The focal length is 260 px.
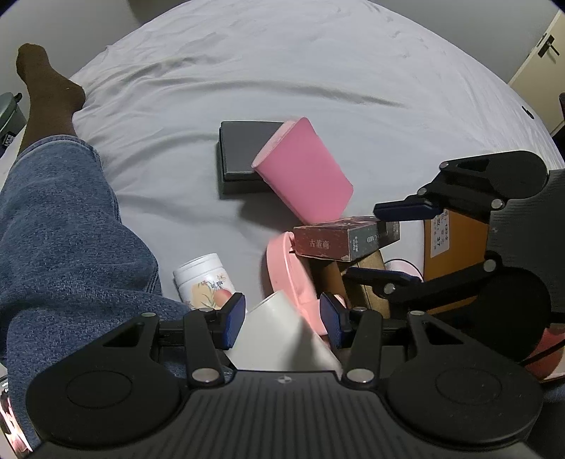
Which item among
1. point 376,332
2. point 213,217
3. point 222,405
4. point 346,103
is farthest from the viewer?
point 346,103

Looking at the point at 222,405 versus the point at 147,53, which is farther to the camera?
the point at 147,53

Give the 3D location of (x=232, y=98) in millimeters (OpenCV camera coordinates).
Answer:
(-58, -151, 249)

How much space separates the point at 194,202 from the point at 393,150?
0.213 meters

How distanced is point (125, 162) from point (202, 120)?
0.087 metres

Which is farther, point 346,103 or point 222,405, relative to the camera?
point 346,103

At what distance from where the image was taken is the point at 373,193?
0.806ft

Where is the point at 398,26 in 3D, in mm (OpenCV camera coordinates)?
(276, -529, 450)

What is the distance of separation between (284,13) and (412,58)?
26.0 cm

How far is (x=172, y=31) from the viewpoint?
294mm

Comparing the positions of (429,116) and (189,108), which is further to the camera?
(429,116)

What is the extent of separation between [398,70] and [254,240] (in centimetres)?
36.3

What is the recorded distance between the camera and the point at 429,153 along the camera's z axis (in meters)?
0.272

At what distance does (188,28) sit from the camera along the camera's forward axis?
11.87 inches

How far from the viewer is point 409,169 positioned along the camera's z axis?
25.7 cm

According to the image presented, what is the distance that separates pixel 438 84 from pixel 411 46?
146mm

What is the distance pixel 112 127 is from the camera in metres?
0.212

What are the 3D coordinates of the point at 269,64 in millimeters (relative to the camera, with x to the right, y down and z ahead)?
(-21, -218, 276)

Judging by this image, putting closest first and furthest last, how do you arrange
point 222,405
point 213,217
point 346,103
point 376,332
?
1. point 222,405
2. point 376,332
3. point 213,217
4. point 346,103

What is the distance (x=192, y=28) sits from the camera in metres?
0.303

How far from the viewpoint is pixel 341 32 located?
36.2cm

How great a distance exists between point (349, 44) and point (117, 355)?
1.583 feet

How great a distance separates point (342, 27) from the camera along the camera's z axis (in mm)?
375
